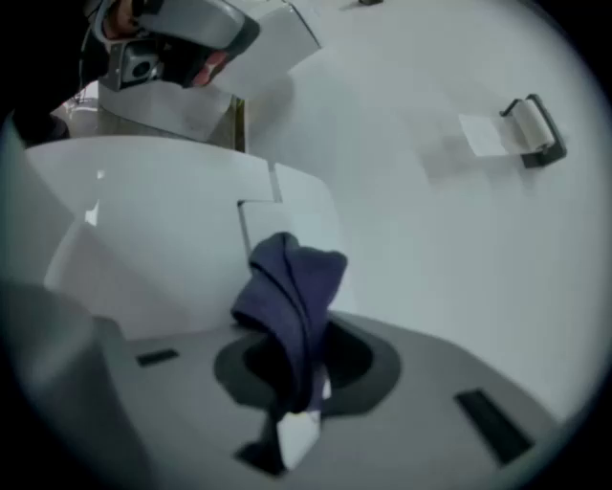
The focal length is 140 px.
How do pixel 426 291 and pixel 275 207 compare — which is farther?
pixel 426 291

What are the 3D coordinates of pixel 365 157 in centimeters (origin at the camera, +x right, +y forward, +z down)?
(15.3, 33.5, -22.6)

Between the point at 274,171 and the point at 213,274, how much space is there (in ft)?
0.383

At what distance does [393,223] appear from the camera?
0.320 meters

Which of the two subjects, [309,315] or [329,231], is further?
[329,231]

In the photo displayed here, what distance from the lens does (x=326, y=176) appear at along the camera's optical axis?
401 millimetres

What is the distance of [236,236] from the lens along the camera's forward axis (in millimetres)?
100

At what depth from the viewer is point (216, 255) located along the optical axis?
3.41 inches

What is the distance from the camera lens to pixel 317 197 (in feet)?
0.679

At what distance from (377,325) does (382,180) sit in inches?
13.90

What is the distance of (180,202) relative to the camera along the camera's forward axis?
0.233ft

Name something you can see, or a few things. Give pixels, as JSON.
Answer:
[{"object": "paper roll holder", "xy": [527, 129]}, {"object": "cloth", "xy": [293, 286]}, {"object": "lid", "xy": [143, 221]}]

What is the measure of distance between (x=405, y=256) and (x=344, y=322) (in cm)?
30.9

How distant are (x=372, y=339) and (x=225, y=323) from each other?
9.0cm

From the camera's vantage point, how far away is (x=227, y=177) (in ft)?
0.326

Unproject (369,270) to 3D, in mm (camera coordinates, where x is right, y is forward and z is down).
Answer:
(162, 361, 72)

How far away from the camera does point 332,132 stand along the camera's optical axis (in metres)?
0.376

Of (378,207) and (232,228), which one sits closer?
(232,228)
